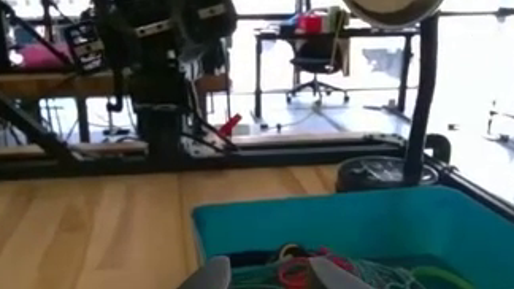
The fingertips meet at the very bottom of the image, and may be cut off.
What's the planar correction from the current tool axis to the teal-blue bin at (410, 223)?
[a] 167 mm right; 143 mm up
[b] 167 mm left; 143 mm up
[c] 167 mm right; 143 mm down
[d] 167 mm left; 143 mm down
c
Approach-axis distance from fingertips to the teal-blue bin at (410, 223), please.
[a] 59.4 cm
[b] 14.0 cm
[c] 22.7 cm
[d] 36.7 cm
d
